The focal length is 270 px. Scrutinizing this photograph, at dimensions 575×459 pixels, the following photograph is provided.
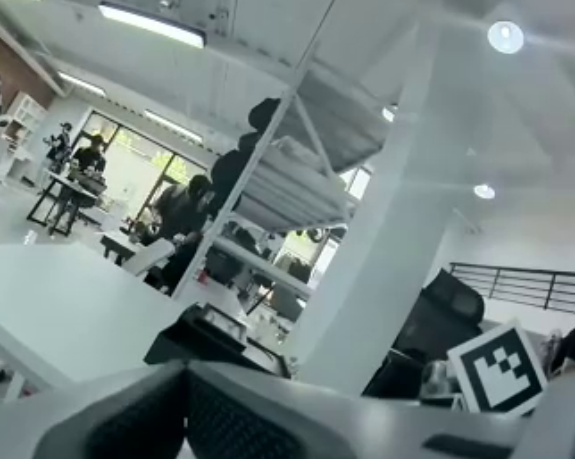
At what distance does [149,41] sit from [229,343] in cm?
375.6

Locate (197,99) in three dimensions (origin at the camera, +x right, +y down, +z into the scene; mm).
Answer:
(-1276, -2058, 3791)

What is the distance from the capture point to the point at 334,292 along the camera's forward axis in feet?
3.038

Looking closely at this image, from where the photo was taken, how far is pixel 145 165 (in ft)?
12.546

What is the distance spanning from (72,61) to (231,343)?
17.517 feet

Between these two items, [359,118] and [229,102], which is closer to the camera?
[359,118]

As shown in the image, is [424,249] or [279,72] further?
[279,72]

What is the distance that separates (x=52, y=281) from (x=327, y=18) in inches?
97.03

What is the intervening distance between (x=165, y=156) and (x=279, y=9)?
112.67 inches

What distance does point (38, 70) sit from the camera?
2.922 metres

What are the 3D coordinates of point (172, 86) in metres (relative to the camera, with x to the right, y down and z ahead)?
(-1.646, -2.286, 3.649)

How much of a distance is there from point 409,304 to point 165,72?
4051 mm

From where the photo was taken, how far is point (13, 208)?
231.6 cm

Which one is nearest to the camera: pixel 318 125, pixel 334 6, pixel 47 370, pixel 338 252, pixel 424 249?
pixel 47 370

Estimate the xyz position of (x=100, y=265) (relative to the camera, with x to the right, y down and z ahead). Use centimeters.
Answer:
(-53.2, 11.1, 65.1)

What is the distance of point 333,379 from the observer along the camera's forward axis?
83.7 cm

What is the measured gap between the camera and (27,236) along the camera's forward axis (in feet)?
6.484

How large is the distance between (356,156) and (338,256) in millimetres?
876

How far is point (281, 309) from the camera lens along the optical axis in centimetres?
196.3

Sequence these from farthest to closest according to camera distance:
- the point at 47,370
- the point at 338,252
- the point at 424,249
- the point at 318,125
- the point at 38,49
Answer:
the point at 38,49 → the point at 318,125 → the point at 338,252 → the point at 424,249 → the point at 47,370

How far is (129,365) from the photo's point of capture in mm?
321

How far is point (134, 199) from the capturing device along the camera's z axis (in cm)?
375.4

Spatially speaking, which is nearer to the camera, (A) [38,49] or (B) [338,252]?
(B) [338,252]
